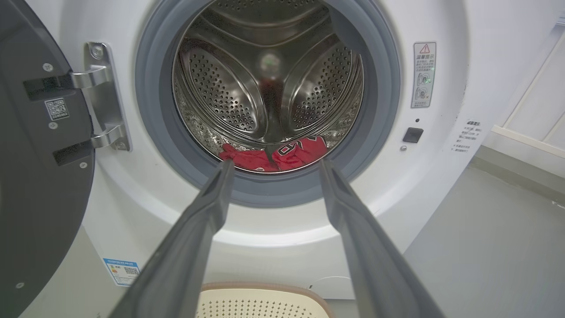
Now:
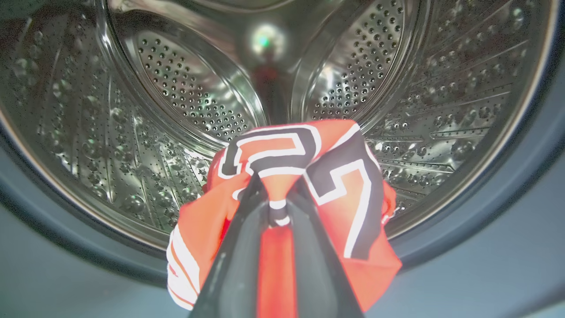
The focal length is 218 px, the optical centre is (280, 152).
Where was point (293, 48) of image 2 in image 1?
[284, 69]
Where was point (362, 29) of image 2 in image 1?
[327, 62]
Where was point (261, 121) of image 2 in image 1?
[261, 111]
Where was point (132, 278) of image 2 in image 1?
[199, 161]
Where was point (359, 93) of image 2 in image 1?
[325, 101]
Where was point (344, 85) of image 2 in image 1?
[315, 95]
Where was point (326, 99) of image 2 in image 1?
[304, 103]
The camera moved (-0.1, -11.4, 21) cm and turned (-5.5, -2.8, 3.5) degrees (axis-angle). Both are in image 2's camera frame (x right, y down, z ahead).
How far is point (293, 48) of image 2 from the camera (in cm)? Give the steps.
Same point in image 1: (284, 69)
Lens distortion: small
With the camera's turn undone = (284, 69) rotated by (5.5, 2.8, -3.5) degrees = (289, 43)
Parallax in y = 43 - 48 = -5 px, too small to triangulate
Depth ≈ 38.8 cm
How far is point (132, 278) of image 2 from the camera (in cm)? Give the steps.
Same point in image 1: (199, 161)
Lens distortion: small
With the camera's turn undone = (199, 161) rotated by (5.5, 2.8, -3.5) degrees = (211, 145)
Parallax in y = 145 - 278 = -133 px
Pixels from centre = 145 - 152 = -7 px
Depth = (focal length · move down - pixels from centre · move ahead) / parallax = (218 · (-11.4) - (-7) · 21) / (-133) = (-2485.2 - (-147)) / (-133) = -2338.2 / (-133) = 17.6 cm
